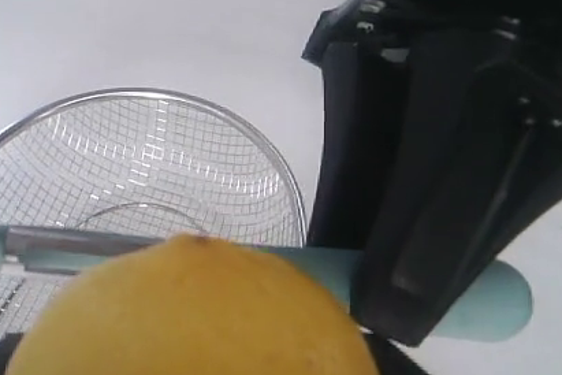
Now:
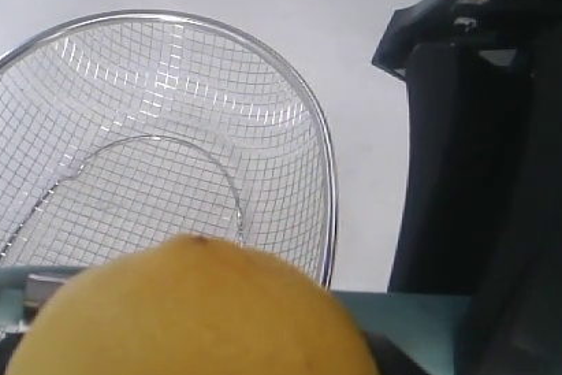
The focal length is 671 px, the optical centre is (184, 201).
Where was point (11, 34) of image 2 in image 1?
[8, 108]
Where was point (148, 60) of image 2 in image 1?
[135, 133]
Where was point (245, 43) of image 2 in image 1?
[224, 118]
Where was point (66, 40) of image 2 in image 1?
[58, 116]
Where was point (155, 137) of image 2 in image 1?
[142, 204]
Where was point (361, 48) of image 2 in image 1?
hidden
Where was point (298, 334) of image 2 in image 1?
moved
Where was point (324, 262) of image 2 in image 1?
hidden
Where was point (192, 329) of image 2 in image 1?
moved
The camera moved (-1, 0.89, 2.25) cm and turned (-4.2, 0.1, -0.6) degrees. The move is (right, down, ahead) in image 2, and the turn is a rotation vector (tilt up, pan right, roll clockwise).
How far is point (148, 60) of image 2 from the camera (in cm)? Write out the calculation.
Match in image 1: (135, 133)
Lens distortion: small
With the camera's turn undone = (135, 133) rotated by (4.2, -0.1, 0.6) degrees = (134, 82)
Disparity in y = 82 − 60 = 22 px
Pixels from centre = 82 − 201 = -119 px
Depth = (focal length × move down − pixels from centre × move ahead) ÷ disparity = (671 × 0.89 − (-119) × 2.25) ÷ 22 = (597.19 − (-267.75)) ÷ 22 = 864.94 ÷ 22 = 39.3 cm
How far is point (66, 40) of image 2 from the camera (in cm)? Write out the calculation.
Match in image 1: (58, 116)
Lens distortion: small
With the camera's turn undone = (58, 116) rotated by (4.2, -0.1, 0.6) degrees = (56, 64)
Disparity in y = 64 − 40 = 24 px
Pixels from centre = 64 − 201 = -137 px
Depth = (focal length × move down − pixels from centre × move ahead) ÷ disparity = (671 × 0.89 − (-137) × 2.25) ÷ 24 = (597.19 − (-308.25)) ÷ 24 = 905.44 ÷ 24 = 37.7 cm
